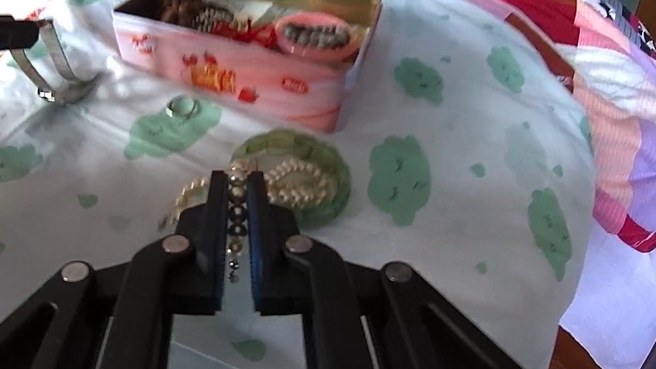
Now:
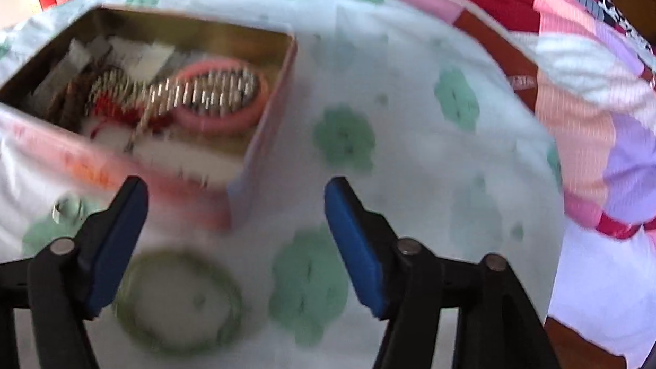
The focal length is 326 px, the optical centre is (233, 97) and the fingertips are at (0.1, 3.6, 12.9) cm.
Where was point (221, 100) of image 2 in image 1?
[319, 38]
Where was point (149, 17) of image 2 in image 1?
out of view
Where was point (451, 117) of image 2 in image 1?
[501, 81]
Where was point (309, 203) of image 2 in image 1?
[395, 118]
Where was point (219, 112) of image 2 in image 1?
[317, 46]
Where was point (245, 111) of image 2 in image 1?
[339, 50]
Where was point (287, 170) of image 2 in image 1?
[375, 94]
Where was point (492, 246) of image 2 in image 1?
[539, 175]
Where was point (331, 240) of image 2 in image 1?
[415, 146]
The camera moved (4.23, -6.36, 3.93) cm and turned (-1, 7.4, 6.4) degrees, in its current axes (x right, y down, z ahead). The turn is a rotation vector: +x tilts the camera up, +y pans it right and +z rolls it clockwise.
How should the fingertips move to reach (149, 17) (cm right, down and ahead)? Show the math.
Same point in image 1: out of view, so can't triangulate
Depth by eye ≈ 28.5 cm
Right of the camera ≈ -7.6 cm
Down from the camera ≈ -7.4 cm
Offset = (right, down, depth) - fingertips = (-7.6, -7.4, 28.5) - (0.1, 3.6, 12.9) = (-7.7, -11.0, 15.6) cm
Between the fingers? no
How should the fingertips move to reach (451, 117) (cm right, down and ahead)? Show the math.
Same point in image 1: (501, 81)
Lens distortion: too large to triangulate
Depth by eye ≈ 22.2 cm
Right of the camera ≈ 17.8 cm
Down from the camera ≈ 1.7 cm
Offset = (right, down, depth) - fingertips = (17.8, 1.7, 22.2) - (0.1, 3.6, 12.9) = (17.7, -1.9, 9.3) cm
Between the fingers? no
